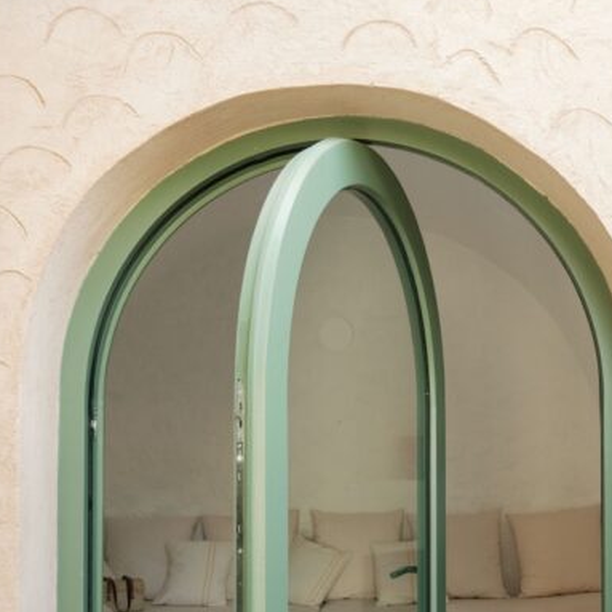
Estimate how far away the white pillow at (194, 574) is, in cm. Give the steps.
Opposite edges: (154, 599), (230, 599)
Physical span: about 33.1 cm
Apparent span = 230 - 154 = 76 px
Focal length: about 1020 px
Distance = focal length * physical span / apparent span = 1020 * 33.1 / 76 = 444.2 cm
